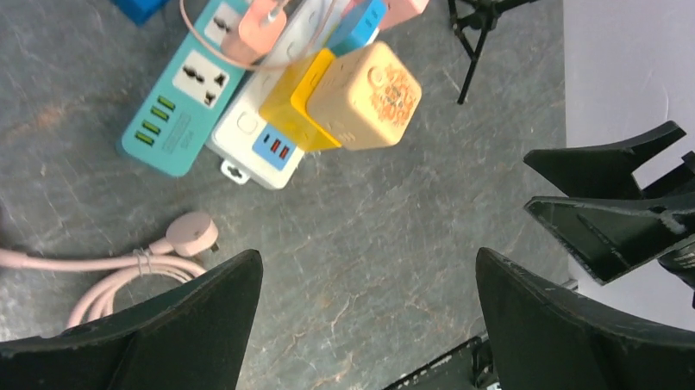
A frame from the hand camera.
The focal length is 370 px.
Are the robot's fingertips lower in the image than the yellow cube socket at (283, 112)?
yes

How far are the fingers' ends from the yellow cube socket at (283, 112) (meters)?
0.19

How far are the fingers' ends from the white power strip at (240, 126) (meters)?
0.22

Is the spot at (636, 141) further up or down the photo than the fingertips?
up

